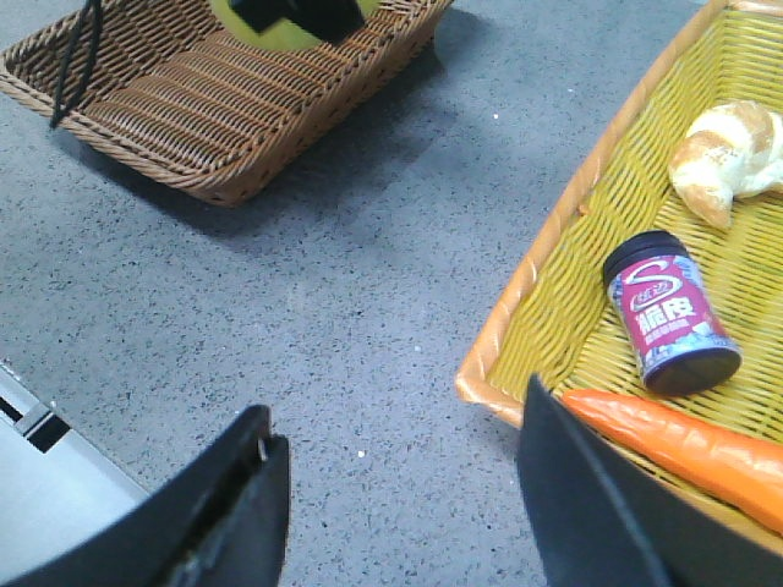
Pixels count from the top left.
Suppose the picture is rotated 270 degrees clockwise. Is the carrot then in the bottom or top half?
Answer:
Top.
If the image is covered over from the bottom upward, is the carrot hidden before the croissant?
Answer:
Yes.
